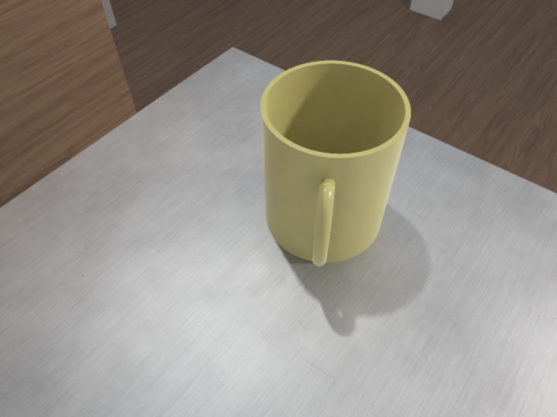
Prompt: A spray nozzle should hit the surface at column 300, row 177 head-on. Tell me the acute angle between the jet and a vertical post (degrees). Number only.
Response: 90

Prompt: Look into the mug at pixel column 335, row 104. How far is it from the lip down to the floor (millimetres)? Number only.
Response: 116

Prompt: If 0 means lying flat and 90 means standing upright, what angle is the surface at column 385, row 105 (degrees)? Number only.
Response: 90

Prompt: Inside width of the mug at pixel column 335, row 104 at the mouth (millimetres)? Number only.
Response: 92

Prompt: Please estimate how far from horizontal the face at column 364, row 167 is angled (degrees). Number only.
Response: 90

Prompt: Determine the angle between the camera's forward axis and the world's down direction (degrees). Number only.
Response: 38

